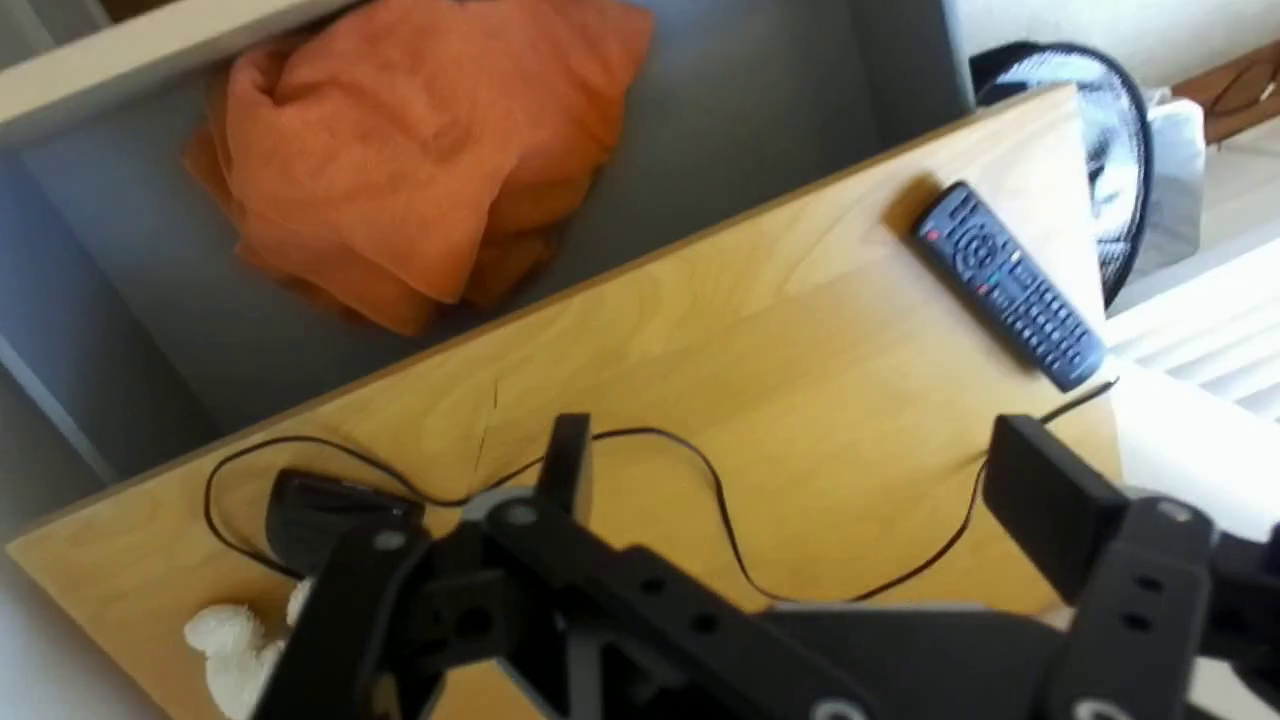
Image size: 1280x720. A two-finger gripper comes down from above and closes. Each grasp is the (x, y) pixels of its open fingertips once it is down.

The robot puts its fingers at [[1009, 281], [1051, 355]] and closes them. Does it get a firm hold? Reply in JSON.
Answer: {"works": false, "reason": "too_narrow"}

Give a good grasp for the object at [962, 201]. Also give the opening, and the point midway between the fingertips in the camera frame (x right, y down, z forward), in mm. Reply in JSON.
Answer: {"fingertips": [[968, 324], [1038, 254]], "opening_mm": 71, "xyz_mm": [274, -56, 561]}

